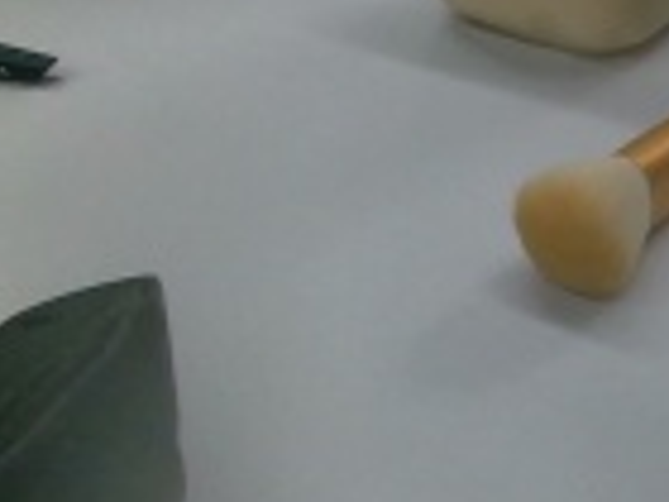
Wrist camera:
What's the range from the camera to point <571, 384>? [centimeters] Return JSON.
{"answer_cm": 21.1}
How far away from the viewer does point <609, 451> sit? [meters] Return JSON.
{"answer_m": 0.196}
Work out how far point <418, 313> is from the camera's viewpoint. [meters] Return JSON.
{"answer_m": 0.237}
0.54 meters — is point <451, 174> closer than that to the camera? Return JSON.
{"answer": true}
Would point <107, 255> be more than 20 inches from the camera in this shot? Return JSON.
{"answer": false}
